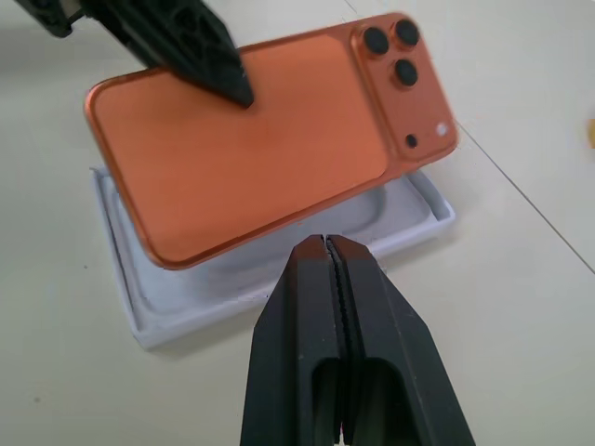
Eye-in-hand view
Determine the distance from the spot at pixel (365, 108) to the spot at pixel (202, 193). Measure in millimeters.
It's about 91 millimeters.
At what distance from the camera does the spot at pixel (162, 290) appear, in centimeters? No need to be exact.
The depth is 18 centimeters.
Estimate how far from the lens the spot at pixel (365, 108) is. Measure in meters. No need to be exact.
Around 0.18 meters.
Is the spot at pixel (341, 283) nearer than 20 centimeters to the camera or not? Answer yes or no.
yes
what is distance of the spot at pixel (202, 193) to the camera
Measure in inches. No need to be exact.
About 6 inches from the camera.
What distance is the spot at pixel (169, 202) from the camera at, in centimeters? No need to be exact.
The spot at pixel (169, 202) sits about 14 centimeters away.
